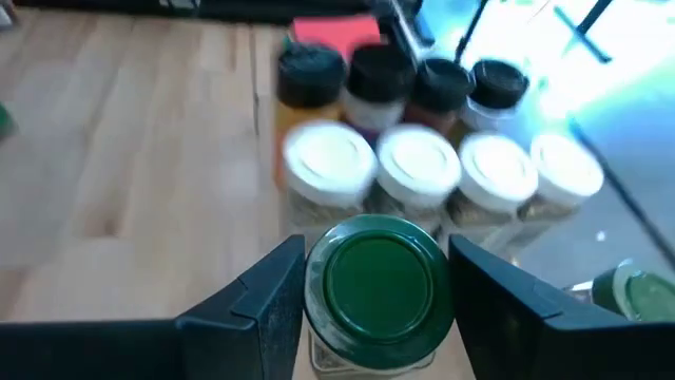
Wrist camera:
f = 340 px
**Question:** If a bug swapped left and right in a detector, which object would it wrongly call the right one, the white-lidded spice jar @ 498,184 or the pale lid @ 329,156?
**Answer:** the pale lid

**Question:** Suppose I mirror this picture across its horizontal axis. Would the white-lidded spice jar @ 498,184 then appear on the left or right?
**Answer:** right

